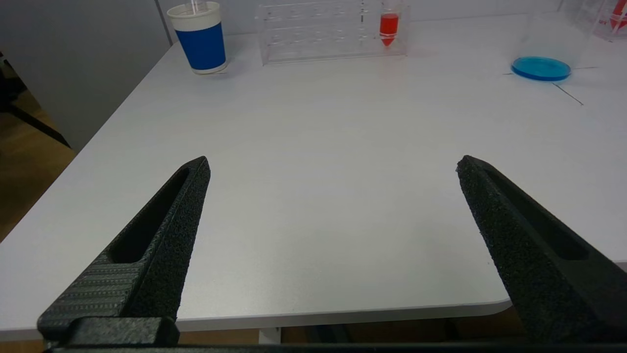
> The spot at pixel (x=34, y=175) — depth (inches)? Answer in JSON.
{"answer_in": 65}
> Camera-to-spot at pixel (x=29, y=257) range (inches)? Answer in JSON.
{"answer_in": 10}
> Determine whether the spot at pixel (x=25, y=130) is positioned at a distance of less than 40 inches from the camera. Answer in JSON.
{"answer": false}
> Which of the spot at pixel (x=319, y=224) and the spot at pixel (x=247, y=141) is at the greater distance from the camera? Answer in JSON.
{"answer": "spot at pixel (x=247, y=141)"}
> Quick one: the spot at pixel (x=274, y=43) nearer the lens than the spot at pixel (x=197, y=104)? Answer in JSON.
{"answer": false}
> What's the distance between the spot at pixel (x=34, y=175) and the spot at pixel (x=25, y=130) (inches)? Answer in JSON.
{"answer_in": 21}
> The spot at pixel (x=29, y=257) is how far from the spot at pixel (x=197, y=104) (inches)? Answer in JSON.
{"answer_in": 10}
